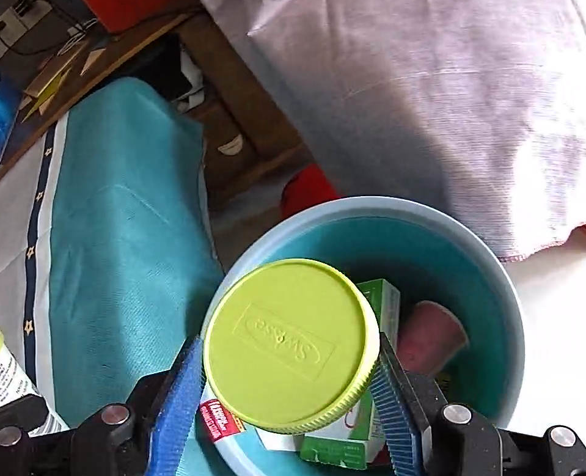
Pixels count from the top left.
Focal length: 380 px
<question>At what distance from the camera does the pink cup at pixel x=433, y=333 appear?</question>
<answer>321 mm</answer>
<question>Farther one, the purple cloth at pixel x=445, y=70 or the blue bin at pixel x=488, y=259?</question>
<answer>the purple cloth</answer>
<question>Depth estimate for the green carton at pixel x=341, y=449, please.</question>
<answer>266 mm</answer>
<question>How far from the camera would you say point x=77, y=55 is?</question>
<answer>540 mm</answer>
<question>How much is the distance from the blue bin at pixel x=488, y=259 to the green carton at pixel x=341, y=449?</question>
<answer>184 mm</answer>
<question>From the camera, how far is point x=140, y=36?</question>
<answer>448 mm</answer>
<question>Depth estimate for point x=480, y=288, please.</question>
<answer>241 mm</answer>
<question>For my depth test, please say which of point x=583, y=86 and point x=151, y=199 is the farther object.</question>
<answer>point x=151, y=199</answer>
